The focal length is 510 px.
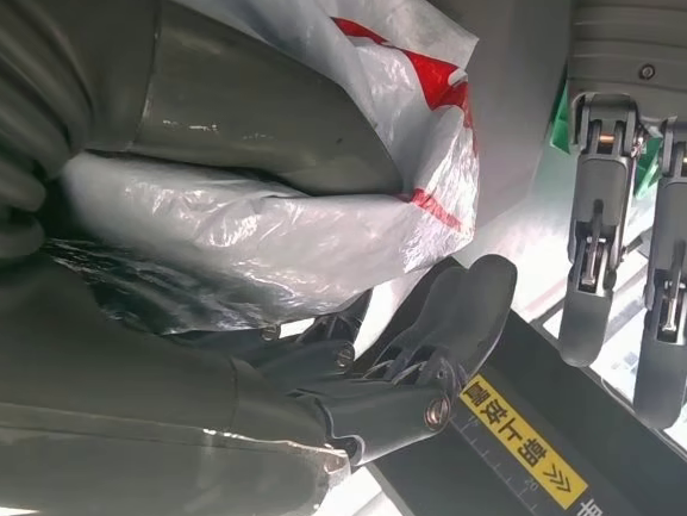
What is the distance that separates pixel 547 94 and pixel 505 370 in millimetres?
223

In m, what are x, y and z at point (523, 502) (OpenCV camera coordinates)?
(0.098, 0.134, 0.269)

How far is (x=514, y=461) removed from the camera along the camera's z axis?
283 millimetres

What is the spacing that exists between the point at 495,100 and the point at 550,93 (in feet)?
0.27

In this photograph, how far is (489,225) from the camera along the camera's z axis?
0.48 m

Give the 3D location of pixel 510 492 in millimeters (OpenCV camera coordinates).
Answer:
(92, 130, 273)

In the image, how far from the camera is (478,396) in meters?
0.31

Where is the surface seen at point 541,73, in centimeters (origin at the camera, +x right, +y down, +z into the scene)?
(14.6, -13.6, 36.4)

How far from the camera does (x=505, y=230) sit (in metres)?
0.52

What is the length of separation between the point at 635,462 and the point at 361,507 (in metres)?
2.83

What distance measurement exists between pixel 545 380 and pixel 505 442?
0.163 ft

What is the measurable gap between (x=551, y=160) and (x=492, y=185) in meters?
0.10

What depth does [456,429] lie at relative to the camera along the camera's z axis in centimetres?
29.8

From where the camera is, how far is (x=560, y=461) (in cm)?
27.9

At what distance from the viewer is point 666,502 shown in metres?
0.26

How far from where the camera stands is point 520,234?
55.8 centimetres

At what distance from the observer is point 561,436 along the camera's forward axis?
288 millimetres
